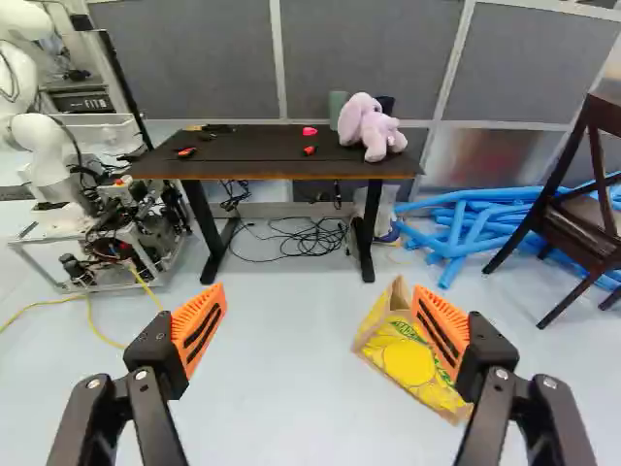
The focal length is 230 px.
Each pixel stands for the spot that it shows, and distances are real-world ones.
The Euclidean distance from point (575,228) to point (431,431) measures 38.9 inches.
Point (347,48) and point (179,95) are 36.9 inches apart.
Seen from the camera, point (179,95) lies at a depth of 49.7 inches.
